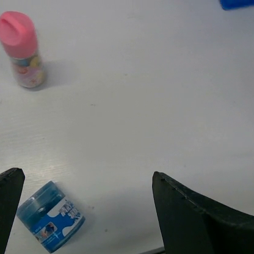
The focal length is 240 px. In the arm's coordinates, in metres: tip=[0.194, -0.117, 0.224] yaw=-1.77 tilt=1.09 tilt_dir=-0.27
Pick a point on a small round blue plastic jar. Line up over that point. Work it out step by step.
Small round blue plastic jar: pixel (50, 217)
Where the gripper would land: (73, 188)
Gap right in the picture ≈ -0.029 m
Gap up in the picture ≈ -0.037 m
Picture right, in the arm's axes = (cos(yaw), sin(yaw)) = (cos(-1.77), sin(-1.77)) = (-0.198, -0.980)
Picture up, in the arm's axes = (-sin(yaw), cos(yaw)) = (0.980, -0.198)
Move = gap right × picture right + gap up × picture up = -0.029 × (-0.198, -0.980) + (-0.037) × (0.980, -0.198) = (-0.031, 0.036) m
Goal = tip + move = (0.194, -0.117) + (-0.031, 0.036) = (0.163, -0.081) m
Distance to move = √((-0.031)² + 0.036²) = 0.048 m
Already lined up (within 0.02 m)? 0.048 ≥ 0.02, so no
